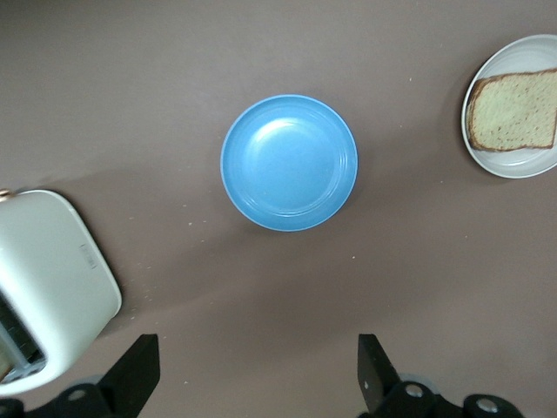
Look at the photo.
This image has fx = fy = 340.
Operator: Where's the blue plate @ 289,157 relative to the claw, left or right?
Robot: right
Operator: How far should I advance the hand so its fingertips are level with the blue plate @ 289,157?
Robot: approx. 350 millimeters
